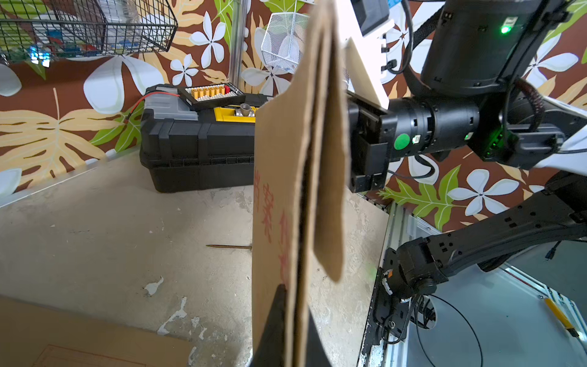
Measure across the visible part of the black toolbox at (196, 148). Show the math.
Actual span ≈ 18.3 cm
Opposite edges: (195, 189), (198, 111)
Span in the image = sqrt((198 - 195)^2 + (189 - 111)^2) = 78 px
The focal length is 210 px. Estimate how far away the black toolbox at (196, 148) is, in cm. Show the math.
Depth = focal length * actual span / span in the image = 210 * 18.3 / 78 = 49.3 cm
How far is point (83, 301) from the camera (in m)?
0.33
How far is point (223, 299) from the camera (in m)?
0.39
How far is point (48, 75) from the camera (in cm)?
39.3
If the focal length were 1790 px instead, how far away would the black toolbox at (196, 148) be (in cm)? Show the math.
Depth = focal length * actual span / span in the image = 1790 * 18.3 / 78 = 420.0 cm
